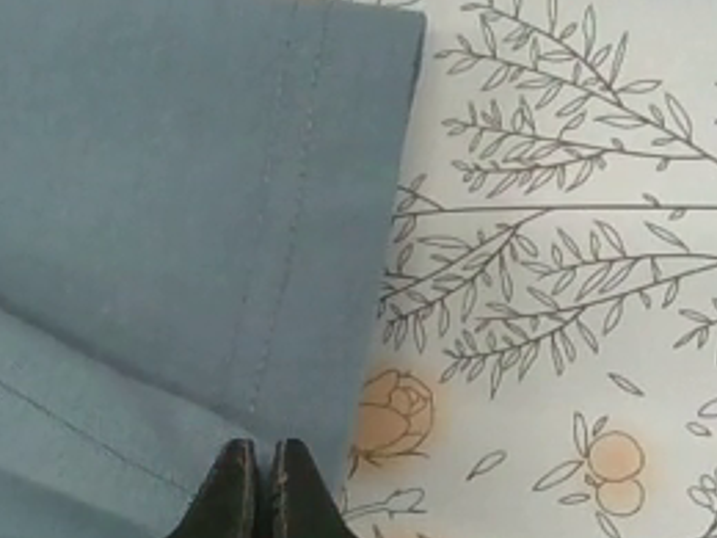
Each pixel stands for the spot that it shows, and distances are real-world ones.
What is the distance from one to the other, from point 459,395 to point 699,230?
5.4 cm

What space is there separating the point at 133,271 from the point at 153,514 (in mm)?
49

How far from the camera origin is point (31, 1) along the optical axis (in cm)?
22.0

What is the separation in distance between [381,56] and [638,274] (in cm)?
6.4

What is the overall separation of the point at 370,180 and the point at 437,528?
0.07 m

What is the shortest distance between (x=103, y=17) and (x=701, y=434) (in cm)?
14.3

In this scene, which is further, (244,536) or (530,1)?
(530,1)

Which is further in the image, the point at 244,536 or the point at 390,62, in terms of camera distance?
the point at 390,62

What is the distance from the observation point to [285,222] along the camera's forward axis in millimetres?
214

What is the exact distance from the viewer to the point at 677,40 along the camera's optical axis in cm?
20.7

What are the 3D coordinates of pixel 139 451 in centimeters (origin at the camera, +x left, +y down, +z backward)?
(4.4, 3.7, -21.4)

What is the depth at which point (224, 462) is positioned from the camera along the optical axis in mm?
134

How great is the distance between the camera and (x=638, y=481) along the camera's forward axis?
0.21 metres

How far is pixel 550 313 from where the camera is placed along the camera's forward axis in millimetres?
210

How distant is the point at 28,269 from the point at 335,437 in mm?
72

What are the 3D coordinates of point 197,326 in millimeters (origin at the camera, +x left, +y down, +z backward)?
(33, 12, -216)

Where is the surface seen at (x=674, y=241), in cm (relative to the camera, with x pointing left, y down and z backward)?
(-5.9, -0.5, -20.8)

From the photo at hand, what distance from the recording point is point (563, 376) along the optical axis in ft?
0.69

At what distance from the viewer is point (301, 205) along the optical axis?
8.40 inches

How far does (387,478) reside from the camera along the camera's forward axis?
214 millimetres
